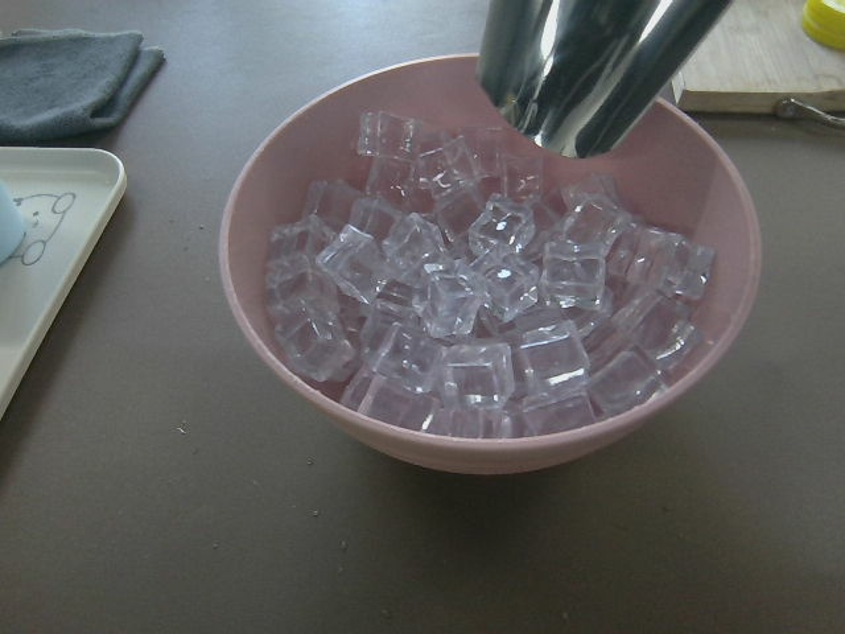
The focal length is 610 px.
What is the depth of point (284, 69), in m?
0.466
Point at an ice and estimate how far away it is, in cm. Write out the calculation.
Pixel: (477, 373)
Endpoints: (441, 375), (512, 375)
Size in the image = 512 - 441 = 71 px
Physical size ≈ 2.6 cm
Distance = focal length × physical size / size in the image = 610 × 2.6 / 71 = 22.3 cm
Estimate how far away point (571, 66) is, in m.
0.206
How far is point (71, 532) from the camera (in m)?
0.269
